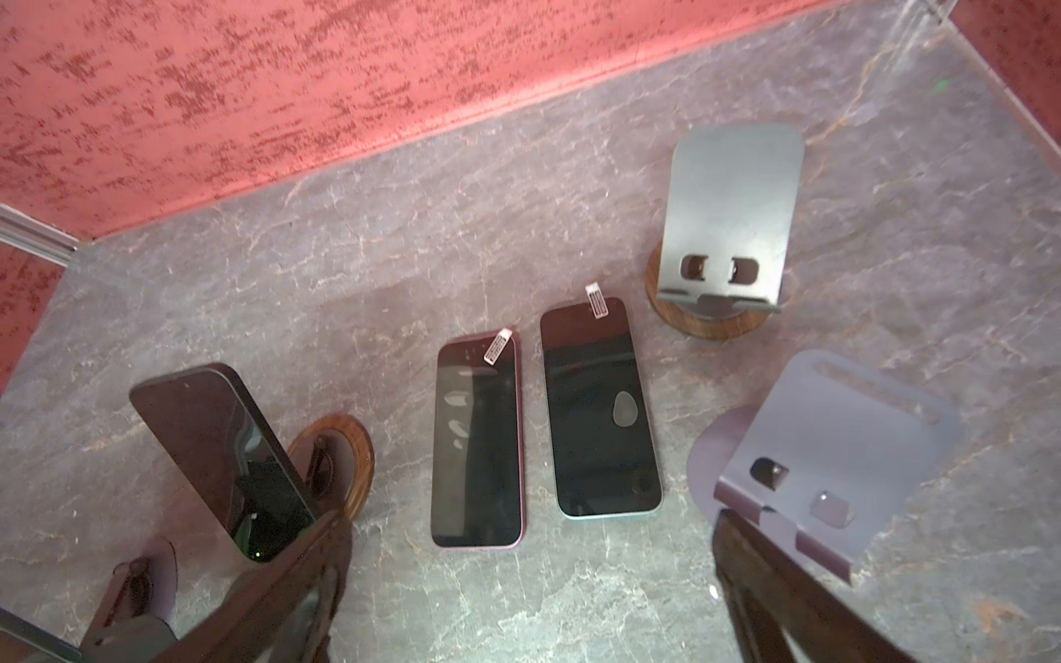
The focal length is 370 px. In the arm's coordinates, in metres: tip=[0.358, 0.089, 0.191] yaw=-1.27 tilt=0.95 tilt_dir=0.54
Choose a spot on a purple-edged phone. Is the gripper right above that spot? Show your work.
Purple-edged phone: at (477, 468)
Spot straight below the gripper: (602, 520)
Gap right in the picture ≈ -0.088 m
Gap up in the picture ≈ 0.033 m
Picture right, in the arm's axes = (cos(yaw), sin(yaw)) = (cos(-1.27), sin(-1.27)) = (0.296, -0.955)
Picture up, in the arm's axes = (-sin(yaw), cos(yaw)) = (0.955, 0.296)
Move = gap right × picture right + gap up × picture up = -0.088 × (0.296, -0.955) + 0.033 × (0.955, 0.296) = (0.005, 0.094) m
Target = tip + move = (0.358, 0.089) + (0.005, 0.094) = (0.363, 0.183) m
Length of the move = √(0.005² + 0.094²) = 0.094 m
Lined up (within 0.02 m)? 0.094 ≥ 0.02, so no
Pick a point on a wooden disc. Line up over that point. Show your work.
Wooden disc: at (727, 327)
Spot straight below the gripper: (602, 520)
Gap right in the picture ≈ 0.101 m
Gap up in the picture ≈ 0.115 m
Picture right, in the arm's axes = (cos(yaw), sin(yaw)) = (cos(-1.27), sin(-1.27)) = (0.296, -0.955)
Picture up, in the arm's axes = (-sin(yaw), cos(yaw)) = (0.955, 0.296)
Move = gap right × picture right + gap up × picture up = 0.101 × (0.296, -0.955) + 0.115 × (0.955, 0.296) = (0.140, -0.062) m
Target = tip + move = (0.358, 0.089) + (0.140, -0.062) = (0.498, 0.027) m
Length of the move = √(0.140² + (-0.062)²) = 0.153 m
Lined up before moving (within 0.02 m)? 0.153 ≥ 0.02, so no
